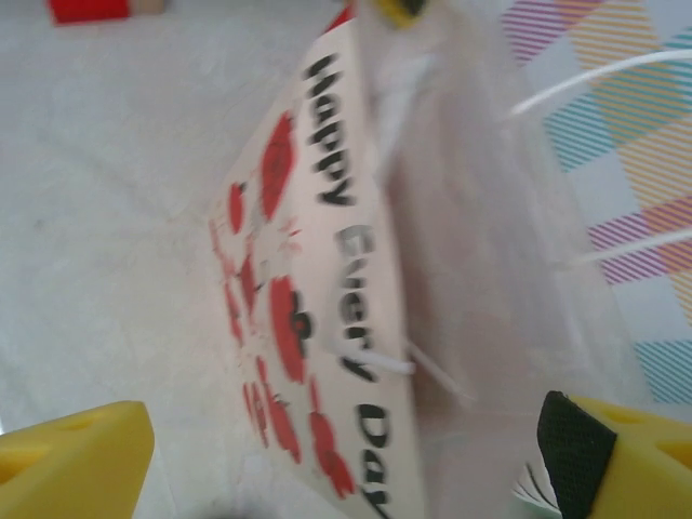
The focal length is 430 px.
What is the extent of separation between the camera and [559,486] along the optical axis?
87 millimetres

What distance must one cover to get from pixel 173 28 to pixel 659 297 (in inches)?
26.28

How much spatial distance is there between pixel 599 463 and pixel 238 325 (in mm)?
296

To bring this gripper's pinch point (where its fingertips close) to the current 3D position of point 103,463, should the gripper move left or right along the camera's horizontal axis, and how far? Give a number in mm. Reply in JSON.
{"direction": "left", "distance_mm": 45}

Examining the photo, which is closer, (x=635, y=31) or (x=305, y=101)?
(x=305, y=101)

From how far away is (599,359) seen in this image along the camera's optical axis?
566 millimetres

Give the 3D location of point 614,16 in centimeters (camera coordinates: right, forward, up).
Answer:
(34.0, 52.2, 30.3)

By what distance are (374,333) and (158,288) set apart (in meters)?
0.27

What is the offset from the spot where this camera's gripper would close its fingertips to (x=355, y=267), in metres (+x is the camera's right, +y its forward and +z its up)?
(0.004, 0.066, 0.033)

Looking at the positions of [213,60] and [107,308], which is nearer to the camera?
[107,308]

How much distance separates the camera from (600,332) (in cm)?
57.9

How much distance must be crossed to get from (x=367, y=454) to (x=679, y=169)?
555 mm

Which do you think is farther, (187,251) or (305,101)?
(187,251)

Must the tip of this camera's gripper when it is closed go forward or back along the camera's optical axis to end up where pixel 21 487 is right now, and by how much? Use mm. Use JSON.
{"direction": "back", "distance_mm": 33}

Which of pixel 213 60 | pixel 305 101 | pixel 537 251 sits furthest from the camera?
pixel 537 251

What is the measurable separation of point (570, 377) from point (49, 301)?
0.57 metres

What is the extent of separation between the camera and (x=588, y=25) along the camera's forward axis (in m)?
0.55

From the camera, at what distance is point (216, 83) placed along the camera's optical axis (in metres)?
0.43

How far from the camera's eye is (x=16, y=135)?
0.35 m

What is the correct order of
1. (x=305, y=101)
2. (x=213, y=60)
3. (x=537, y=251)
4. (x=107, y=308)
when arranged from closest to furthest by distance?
1. (x=305, y=101)
2. (x=107, y=308)
3. (x=213, y=60)
4. (x=537, y=251)

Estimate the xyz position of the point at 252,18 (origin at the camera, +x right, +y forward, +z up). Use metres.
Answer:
(-0.098, 0.467, 0.268)

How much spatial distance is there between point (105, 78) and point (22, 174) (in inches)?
4.54

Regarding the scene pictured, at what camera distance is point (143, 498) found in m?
0.33

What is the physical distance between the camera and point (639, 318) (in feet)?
1.92

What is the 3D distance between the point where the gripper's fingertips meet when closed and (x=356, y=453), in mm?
82

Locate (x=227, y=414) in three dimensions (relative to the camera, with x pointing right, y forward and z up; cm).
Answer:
(-9.8, 36.5, -13.3)

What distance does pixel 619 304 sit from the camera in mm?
605
